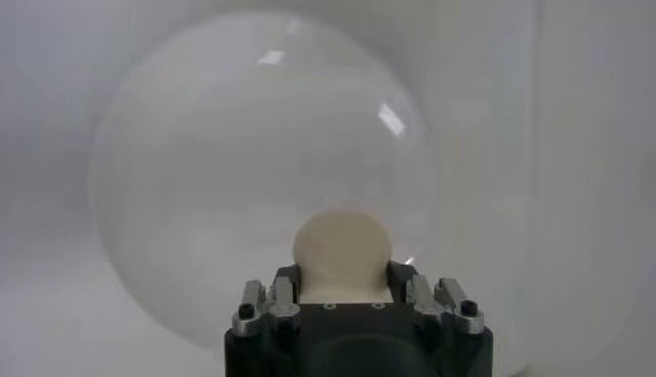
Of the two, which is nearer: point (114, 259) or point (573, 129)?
point (114, 259)

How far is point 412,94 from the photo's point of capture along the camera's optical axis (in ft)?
1.231

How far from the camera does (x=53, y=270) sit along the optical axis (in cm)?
27.5

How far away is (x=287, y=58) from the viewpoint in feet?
1.030

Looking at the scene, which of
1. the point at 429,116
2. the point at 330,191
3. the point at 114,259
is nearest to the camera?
the point at 114,259

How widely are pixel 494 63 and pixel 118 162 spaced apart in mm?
419

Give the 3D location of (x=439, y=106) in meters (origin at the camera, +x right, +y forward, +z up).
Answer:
(0.125, 0.387, 0.102)

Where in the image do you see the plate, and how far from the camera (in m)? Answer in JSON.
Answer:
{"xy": [183, 183], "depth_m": 0.298}

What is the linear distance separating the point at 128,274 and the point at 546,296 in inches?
19.11

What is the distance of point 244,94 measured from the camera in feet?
1.020

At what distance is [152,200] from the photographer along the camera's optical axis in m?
0.288

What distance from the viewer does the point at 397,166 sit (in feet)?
1.182

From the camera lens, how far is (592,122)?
38.6 cm

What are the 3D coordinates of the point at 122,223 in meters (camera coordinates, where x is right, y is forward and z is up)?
(-0.172, 0.277, -0.024)

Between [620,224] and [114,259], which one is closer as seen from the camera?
[114,259]

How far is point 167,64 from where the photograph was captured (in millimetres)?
273

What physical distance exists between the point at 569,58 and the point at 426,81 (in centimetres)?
18.9

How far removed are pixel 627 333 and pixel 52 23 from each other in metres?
0.620

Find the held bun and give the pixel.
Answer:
(341, 249)
